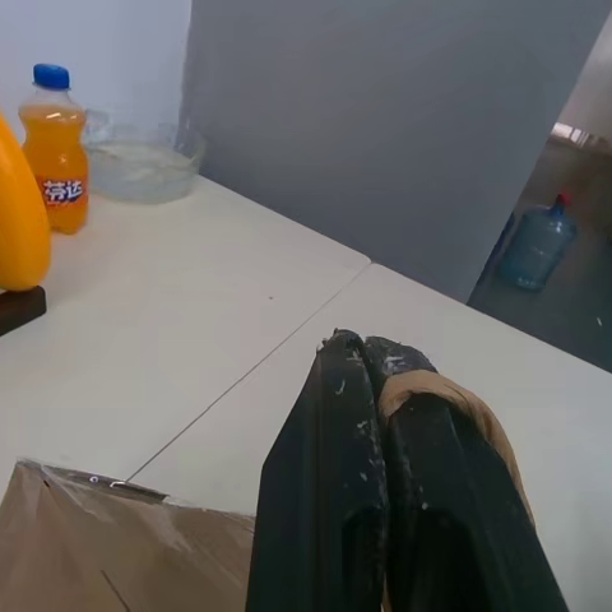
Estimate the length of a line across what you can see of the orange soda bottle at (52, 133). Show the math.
True size ≈ 16.0 cm
Edges: (49, 65), (58, 230)
Size in the image = sqrt((58 - 49)^2 + (230 - 65)^2) = 165 px
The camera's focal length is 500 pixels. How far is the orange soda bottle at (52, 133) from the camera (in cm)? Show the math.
Depth = focal length * true size / size in the image = 500 * 16.0 / 165 = 48.5 cm
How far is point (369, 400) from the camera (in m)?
0.068
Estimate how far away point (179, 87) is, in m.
0.769
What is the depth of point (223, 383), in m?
0.411
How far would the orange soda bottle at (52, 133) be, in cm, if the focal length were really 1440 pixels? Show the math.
Depth = focal length * true size / size in the image = 1440 * 16.0 / 165 = 139.6 cm
